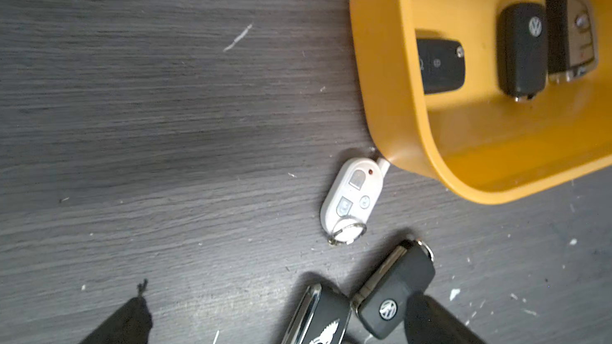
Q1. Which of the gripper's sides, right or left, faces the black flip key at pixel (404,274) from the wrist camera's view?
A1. right

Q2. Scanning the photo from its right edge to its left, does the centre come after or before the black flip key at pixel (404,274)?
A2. after

